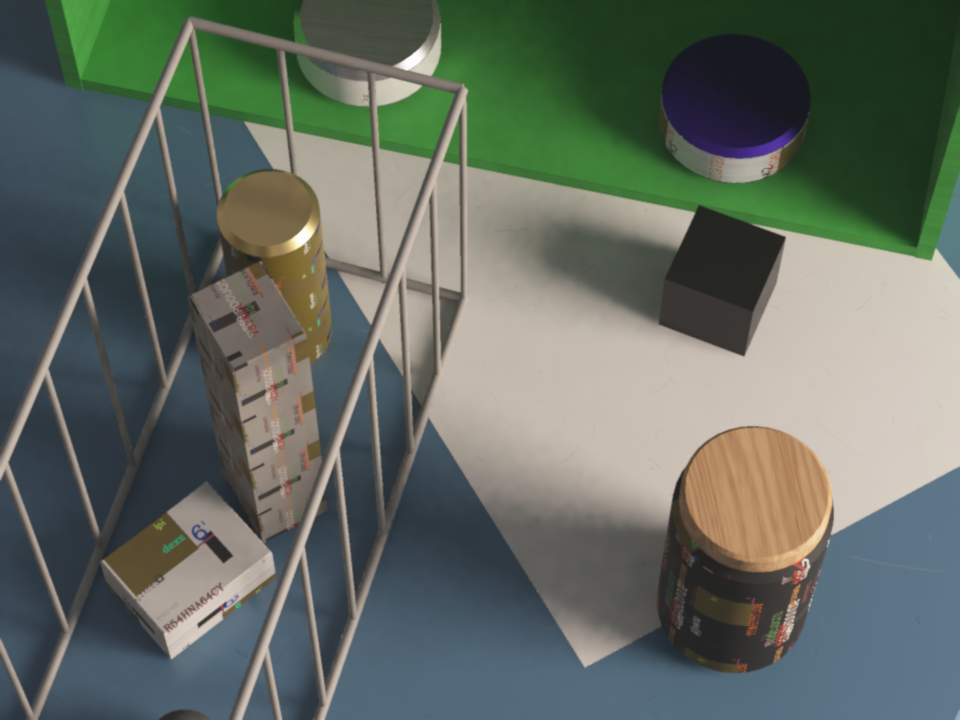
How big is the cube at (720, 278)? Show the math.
Real span ≈ 7.1 cm
Edges: (698, 339), (742, 221)
Span in pixels = √((742 − 698)² + (339 − 221)²) = 126 px
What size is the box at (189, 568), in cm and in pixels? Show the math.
Real span ≈ 7.4 cm
Edges: (131, 613), (245, 525)
Span in pixels = √((245 − 131)² + (613 − 525)²) = 144 px
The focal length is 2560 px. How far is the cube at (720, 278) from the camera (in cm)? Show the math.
Distance = focal length × real span / span in pixels = 2560 × 7.1 / 126 = 144.3 cm
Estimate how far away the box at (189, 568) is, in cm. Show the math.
Distance = focal length × real span / span in pixels = 2560 × 7.4 / 144 = 131.6 cm
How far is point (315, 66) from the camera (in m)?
1.47
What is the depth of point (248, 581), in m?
1.34
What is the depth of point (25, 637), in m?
1.35
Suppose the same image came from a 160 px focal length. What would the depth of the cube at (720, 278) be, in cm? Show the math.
Distance = focal length × real span / span in pixels = 160 × 7.1 / 126 = 9.0 cm
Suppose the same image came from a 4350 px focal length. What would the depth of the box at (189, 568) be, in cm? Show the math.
Distance = focal length × real span / span in pixels = 4350 × 7.4 / 144 = 223.5 cm
